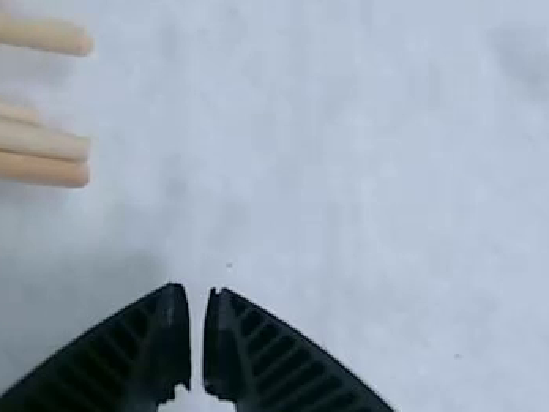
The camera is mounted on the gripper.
### What's the distance from my viewpoint to the spot at pixel column 333, row 26? Use a full sentence.
By my estimate, the spot at pixel column 333, row 26 is 18.0 centimetres from the camera.

### What's the distance from my viewpoint to the spot at pixel column 327, row 232? Use a full sentence.
In camera coordinates, the spot at pixel column 327, row 232 has a depth of 17.3 centimetres.

### Give me the range from the camera to the spot at pixel column 414, row 59. Use a full sentence.
The spot at pixel column 414, row 59 appears at a camera distance of 18.5 centimetres.

### Distance of the spot at pixel column 183, row 100 from the lens? Use a full sentence.
Seen from the camera, the spot at pixel column 183, row 100 lies at a depth of 16.6 centimetres.

### Depth estimate for the spot at pixel column 399, row 385, please. Use a full sentence.
Looking through the camera, the spot at pixel column 399, row 385 is about 17.4 centimetres away.

### Depth reading at the spot at pixel column 347, row 180? Use a full sentence.
The depth at the spot at pixel column 347, row 180 is 17.6 centimetres.

### Estimate depth: the spot at pixel column 459, row 393. Use a full sentence.
The depth at the spot at pixel column 459, row 393 is 17.9 centimetres.

